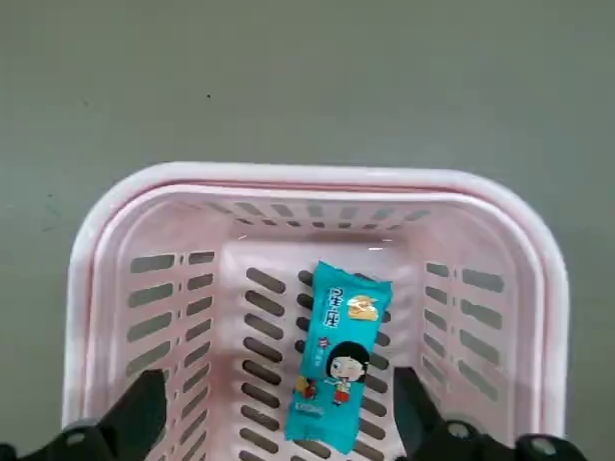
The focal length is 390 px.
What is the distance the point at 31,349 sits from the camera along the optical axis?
316mm

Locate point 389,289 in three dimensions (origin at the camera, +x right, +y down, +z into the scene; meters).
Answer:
(0.058, 0.042, 0.276)

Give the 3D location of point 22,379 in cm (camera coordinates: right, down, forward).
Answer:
(-23.6, 12.4, 31.5)

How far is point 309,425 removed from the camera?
0.879 ft

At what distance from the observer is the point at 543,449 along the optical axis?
8.6 cm

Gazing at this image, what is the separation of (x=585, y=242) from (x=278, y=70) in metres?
0.272

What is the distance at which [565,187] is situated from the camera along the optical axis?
0.971 ft

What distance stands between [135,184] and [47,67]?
0.249 meters

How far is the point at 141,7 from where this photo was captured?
31.8 cm

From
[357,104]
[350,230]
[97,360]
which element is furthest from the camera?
[357,104]

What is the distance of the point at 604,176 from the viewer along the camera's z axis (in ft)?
0.966

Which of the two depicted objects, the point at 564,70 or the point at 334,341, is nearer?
the point at 334,341

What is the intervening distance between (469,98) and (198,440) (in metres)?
0.326

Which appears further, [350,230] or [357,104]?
[357,104]

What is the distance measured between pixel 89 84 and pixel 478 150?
0.319 metres

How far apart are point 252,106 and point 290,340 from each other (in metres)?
0.189

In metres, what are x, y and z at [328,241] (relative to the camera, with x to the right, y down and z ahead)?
(0.016, 0.009, 0.302)

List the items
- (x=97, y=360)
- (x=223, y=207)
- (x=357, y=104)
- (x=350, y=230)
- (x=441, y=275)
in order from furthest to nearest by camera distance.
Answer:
(x=357, y=104) → (x=350, y=230) → (x=441, y=275) → (x=223, y=207) → (x=97, y=360)

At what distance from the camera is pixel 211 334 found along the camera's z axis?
0.954 ft

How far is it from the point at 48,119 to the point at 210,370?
247mm

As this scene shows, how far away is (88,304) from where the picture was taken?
159 millimetres

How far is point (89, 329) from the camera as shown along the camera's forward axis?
0.523 feet

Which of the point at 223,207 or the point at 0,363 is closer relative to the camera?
the point at 223,207
